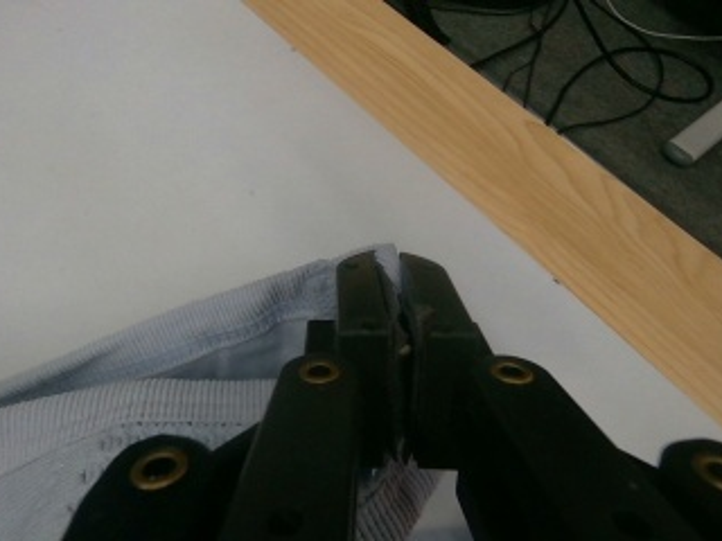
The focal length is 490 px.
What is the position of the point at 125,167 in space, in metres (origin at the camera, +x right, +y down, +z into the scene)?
(-0.119, -0.052, 0.241)

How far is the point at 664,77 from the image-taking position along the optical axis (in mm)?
1309

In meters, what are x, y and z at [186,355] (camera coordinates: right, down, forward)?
(-0.072, 0.035, 0.200)

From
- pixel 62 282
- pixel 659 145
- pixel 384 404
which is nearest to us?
pixel 384 404

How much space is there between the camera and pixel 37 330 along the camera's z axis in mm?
198

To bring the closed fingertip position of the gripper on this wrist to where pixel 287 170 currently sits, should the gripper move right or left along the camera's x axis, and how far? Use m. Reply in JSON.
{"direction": "left", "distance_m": 0.041}

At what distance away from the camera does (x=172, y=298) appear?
21.1 centimetres

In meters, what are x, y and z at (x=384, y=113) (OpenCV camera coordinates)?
(0.014, -0.096, 0.301)

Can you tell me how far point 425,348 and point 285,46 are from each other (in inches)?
10.42

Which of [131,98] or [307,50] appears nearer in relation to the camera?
[131,98]

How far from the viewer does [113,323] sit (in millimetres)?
203

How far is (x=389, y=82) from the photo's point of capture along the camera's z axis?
31.3cm

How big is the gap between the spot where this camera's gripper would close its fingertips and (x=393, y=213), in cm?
13.7

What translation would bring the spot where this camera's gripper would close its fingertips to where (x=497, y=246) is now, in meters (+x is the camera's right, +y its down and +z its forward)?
(0.062, -0.018, 0.128)

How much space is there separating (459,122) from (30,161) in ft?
0.780

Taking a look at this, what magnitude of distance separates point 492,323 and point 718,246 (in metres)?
1.097

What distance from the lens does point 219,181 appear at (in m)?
0.243

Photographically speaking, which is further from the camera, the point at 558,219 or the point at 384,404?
the point at 558,219

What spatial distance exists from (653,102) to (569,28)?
0.313 m

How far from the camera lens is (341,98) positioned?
0.909ft

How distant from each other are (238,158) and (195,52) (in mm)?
86

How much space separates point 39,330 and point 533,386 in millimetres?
204

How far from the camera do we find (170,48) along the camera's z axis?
284 mm

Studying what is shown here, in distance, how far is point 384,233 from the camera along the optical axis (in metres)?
0.238

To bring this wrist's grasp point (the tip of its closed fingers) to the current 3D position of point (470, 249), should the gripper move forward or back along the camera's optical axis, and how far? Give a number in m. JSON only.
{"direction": "forward", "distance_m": 0.126}

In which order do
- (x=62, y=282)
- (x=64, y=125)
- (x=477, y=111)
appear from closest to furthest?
1. (x=62, y=282)
2. (x=64, y=125)
3. (x=477, y=111)

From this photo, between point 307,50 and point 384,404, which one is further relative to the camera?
point 307,50
